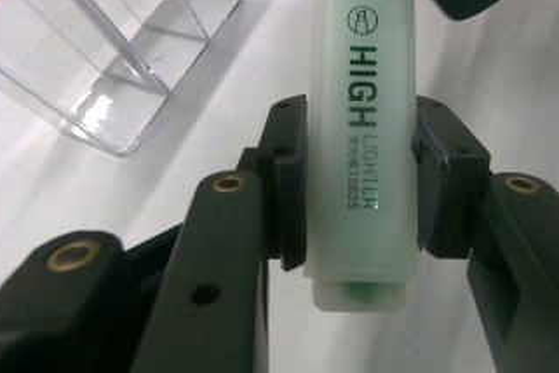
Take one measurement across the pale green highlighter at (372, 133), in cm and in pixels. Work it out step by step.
True span ~ 2.5 cm
Opposite edges: (310, 133), (411, 133)
Span in the image = 411 - 310 = 101 px
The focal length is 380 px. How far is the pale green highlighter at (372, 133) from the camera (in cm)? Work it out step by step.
Depth = focal length * true span / span in the image = 380 * 2.5 / 101 = 9.4 cm
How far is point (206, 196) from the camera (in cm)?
7.0
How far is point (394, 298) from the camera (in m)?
0.090
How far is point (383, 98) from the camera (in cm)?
9.3
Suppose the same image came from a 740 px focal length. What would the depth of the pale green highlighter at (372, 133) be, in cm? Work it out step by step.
Depth = focal length * true span / span in the image = 740 * 2.5 / 101 = 18.3 cm
